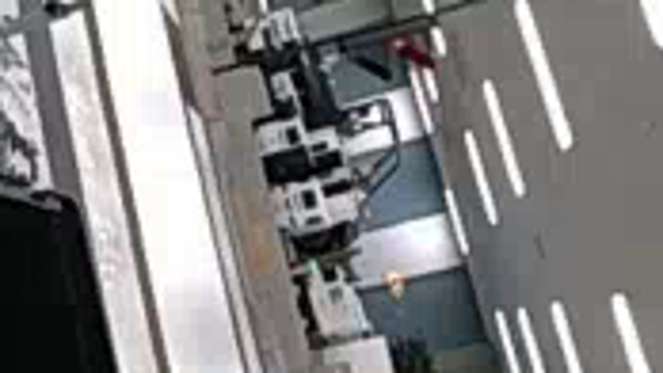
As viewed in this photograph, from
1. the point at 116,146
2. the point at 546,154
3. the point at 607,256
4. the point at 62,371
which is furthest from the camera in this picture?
the point at 546,154

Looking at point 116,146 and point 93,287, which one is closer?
point 93,287

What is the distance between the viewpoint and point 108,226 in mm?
3544

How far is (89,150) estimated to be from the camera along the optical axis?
11.729 ft

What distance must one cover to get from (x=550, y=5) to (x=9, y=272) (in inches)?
238.96

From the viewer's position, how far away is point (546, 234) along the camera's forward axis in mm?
8118

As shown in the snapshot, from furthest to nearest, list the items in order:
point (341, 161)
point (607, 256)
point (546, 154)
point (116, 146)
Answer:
point (341, 161)
point (546, 154)
point (607, 256)
point (116, 146)

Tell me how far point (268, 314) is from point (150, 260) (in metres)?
5.821

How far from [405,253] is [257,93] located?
17.802 ft

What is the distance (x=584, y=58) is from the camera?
5.788 meters

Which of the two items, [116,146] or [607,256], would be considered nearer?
[116,146]

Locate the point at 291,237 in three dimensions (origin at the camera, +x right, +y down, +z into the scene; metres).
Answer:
(-0.504, 0.610, 9.888)

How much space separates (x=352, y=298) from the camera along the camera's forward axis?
970.7 centimetres

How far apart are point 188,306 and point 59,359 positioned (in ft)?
3.034

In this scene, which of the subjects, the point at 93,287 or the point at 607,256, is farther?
the point at 607,256

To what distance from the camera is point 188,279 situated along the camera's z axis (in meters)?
1.506

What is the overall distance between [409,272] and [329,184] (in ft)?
8.002

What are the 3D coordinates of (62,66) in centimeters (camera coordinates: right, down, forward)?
(-117.4, -53.0, 349.7)

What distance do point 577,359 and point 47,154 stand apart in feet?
20.607

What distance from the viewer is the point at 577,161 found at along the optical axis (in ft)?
21.509

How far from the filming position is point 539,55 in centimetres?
667.0

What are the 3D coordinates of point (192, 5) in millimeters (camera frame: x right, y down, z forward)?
(-1182, -1530, 6941)

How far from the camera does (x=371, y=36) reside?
267.80 inches
